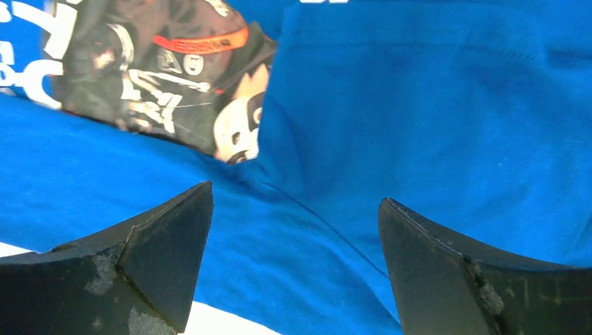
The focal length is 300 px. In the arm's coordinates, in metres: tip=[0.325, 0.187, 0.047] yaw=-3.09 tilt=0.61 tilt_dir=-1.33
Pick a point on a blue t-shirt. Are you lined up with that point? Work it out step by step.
Blue t-shirt: pixel (419, 112)
Where the gripper would land if lowered straight down: (299, 182)
Offset right in the image ≈ 0.063 m
Offset up in the image ≈ 0.043 m
Image right, in the arm's axes = (cos(yaw), sin(yaw)) = (cos(-3.09), sin(-3.09)) = (-0.999, -0.052)
Image up, in the arm's axes = (-sin(yaw), cos(yaw)) = (0.052, -0.999)
Move = offset right · image right + offset up · image up = 0.063 · (-0.999, -0.052) + 0.043 · (0.052, -0.999) = (-0.061, -0.046) m
Goal = tip + move = (0.325, 0.187) + (-0.061, -0.046) = (0.264, 0.141) m
Distance to move = √((-0.061)² + (-0.046)²) = 0.076 m
Lined up (within 0.02 m)? 0.076 ≥ 0.02, so no
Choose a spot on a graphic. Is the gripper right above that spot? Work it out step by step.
Graphic: pixel (160, 70)
Where the gripper would land if lowered straight down: (299, 182)
Offset right in the image ≈ -0.078 m
Offset up in the image ≈ 0.064 m
Image right, in the arm's axes = (cos(yaw), sin(yaw)) = (cos(-3.09), sin(-3.09)) = (-0.999, -0.052)
Image up, in the arm's axes = (-sin(yaw), cos(yaw)) = (0.052, -0.999)
Move = offset right · image right + offset up · image up = -0.078 · (-0.999, -0.052) + 0.064 · (0.052, -0.999) = (0.081, -0.060) m
Goal = tip + move = (0.325, 0.187) + (0.081, -0.060) = (0.406, 0.127) m
Distance to move = √(0.081² + (-0.060)²) = 0.101 m
Lined up (within 0.02 m)? 0.101 ≥ 0.02, so no
